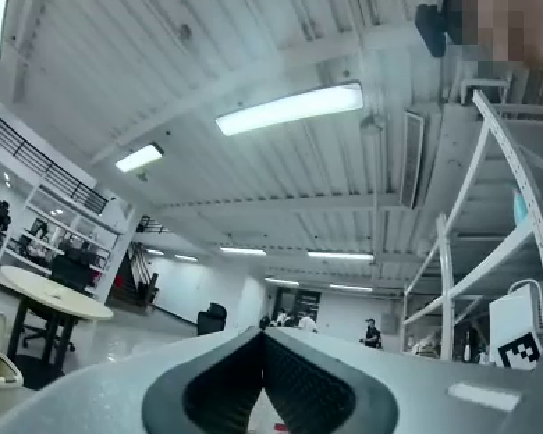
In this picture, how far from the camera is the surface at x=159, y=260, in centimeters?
684.2 centimeters

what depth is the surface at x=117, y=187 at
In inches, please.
154.6 inches

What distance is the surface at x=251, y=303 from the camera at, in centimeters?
573.3 centimeters

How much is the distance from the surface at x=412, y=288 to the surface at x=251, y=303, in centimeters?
437.1 centimeters

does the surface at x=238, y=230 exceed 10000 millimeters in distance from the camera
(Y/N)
N

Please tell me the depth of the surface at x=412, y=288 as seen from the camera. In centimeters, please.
249.6 centimeters

